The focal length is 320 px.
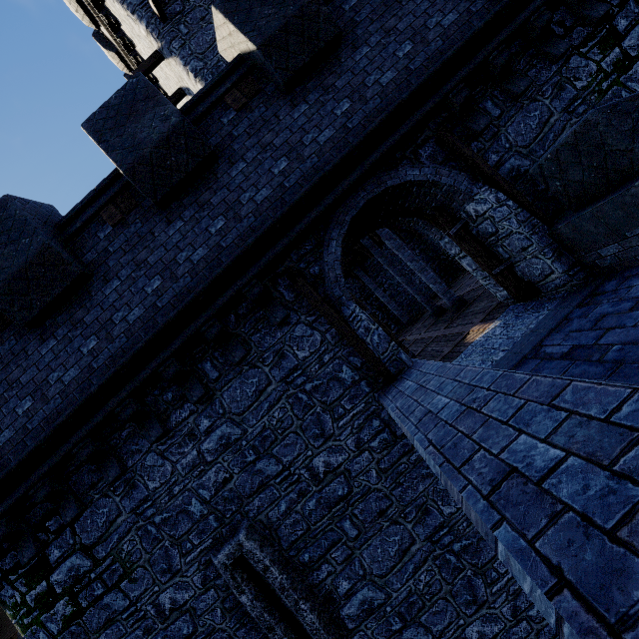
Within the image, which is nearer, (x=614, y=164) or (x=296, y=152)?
(x=614, y=164)

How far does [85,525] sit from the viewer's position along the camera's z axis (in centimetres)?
568

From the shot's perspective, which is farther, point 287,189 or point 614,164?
point 287,189

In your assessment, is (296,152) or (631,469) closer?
(631,469)

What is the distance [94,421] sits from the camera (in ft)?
17.8

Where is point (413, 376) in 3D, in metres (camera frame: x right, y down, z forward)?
(1.37, 0.83, 4.64)

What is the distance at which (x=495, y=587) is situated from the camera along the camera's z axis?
16.9ft

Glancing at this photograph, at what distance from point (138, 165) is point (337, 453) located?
585cm

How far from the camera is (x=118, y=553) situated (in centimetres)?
560

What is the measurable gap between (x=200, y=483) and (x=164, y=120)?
616 centimetres

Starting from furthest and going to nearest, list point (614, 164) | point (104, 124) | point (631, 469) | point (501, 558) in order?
point (104, 124)
point (614, 164)
point (501, 558)
point (631, 469)

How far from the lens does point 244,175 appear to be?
5590mm

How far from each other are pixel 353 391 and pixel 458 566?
3260 millimetres

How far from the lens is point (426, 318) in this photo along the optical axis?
692 inches

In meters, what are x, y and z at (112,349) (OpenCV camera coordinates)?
(-3.53, 0.52, 5.45)

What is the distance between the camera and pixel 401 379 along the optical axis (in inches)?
200

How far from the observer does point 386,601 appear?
5.25m

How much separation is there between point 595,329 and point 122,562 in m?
8.22

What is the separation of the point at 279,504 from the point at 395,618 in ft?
8.50

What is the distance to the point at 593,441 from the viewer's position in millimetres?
1355

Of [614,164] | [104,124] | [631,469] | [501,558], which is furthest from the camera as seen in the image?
[104,124]

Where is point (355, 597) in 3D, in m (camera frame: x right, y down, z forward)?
(0.60, 4.60, 5.28)

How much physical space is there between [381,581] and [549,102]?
8907 mm
